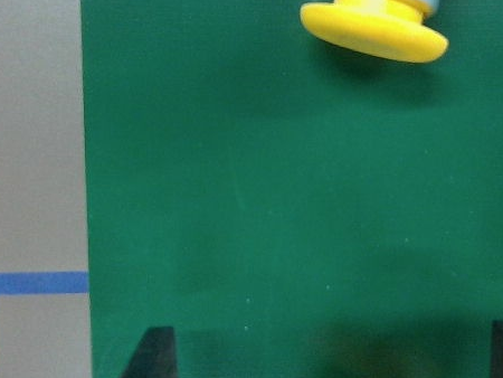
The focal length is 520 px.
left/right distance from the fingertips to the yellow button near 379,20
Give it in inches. My estimate is 0.4 inches right.
